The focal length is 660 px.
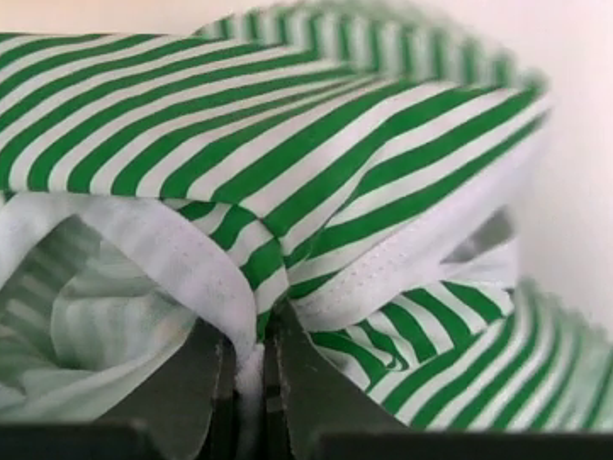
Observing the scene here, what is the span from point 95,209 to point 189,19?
0.661 feet

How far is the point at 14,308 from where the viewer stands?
128 mm

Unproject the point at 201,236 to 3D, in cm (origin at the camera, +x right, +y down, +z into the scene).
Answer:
(-1.9, 0.1, 11.6)

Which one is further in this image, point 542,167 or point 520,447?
point 542,167

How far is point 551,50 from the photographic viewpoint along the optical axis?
0.986 feet

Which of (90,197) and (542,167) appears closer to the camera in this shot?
(90,197)

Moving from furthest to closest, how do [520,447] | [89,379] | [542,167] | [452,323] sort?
[542,167] → [452,323] → [89,379] → [520,447]

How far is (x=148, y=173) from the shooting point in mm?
122

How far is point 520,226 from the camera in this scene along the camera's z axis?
28.3cm

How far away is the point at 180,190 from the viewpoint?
0.121 meters

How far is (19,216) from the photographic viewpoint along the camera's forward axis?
0.406 ft

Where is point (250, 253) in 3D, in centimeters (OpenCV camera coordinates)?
(-1.0, 0.4, 11.9)

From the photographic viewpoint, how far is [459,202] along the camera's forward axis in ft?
0.482

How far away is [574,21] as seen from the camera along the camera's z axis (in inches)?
11.97

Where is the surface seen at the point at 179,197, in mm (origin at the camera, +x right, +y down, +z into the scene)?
(-23, -6, 121)

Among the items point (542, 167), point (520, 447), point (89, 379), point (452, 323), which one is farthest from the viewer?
point (542, 167)

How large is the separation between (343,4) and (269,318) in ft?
0.734

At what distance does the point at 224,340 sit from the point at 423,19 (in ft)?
0.754

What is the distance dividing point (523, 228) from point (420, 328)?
0.471ft

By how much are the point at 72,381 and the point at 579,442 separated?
10.8 centimetres

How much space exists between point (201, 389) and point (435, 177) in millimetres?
77

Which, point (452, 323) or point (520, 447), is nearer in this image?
point (520, 447)

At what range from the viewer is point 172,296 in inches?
4.66
